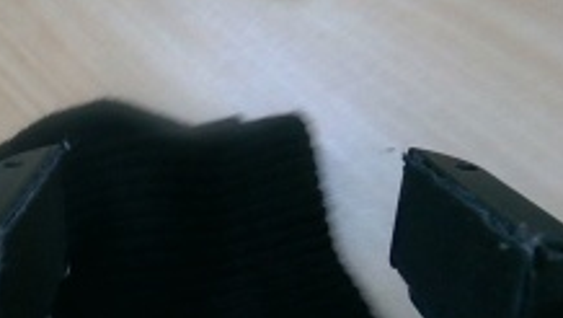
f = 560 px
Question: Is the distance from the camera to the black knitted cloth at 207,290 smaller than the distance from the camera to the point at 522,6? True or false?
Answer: True

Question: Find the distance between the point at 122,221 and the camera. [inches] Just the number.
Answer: 4.6

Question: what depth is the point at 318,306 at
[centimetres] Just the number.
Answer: 13.0

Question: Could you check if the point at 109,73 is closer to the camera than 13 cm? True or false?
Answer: False

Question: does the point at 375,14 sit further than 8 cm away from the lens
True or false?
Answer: True

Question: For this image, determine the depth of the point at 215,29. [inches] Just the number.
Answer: 6.5

